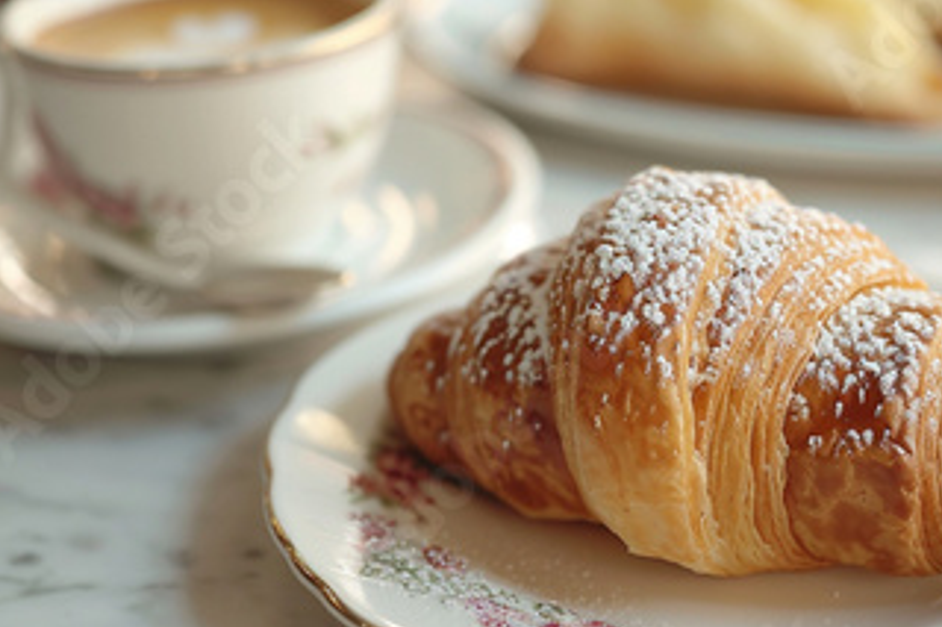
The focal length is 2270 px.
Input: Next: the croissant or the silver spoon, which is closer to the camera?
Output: the croissant
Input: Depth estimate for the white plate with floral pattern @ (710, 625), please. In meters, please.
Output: 0.415 m
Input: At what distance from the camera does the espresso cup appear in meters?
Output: 0.523 m
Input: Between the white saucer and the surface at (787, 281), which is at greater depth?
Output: the white saucer
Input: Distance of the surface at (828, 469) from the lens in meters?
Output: 0.412 m
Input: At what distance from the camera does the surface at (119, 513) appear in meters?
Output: 0.469 m
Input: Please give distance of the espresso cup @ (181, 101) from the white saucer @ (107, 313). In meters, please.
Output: 0.052 m
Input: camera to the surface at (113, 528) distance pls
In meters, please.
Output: 0.464 m
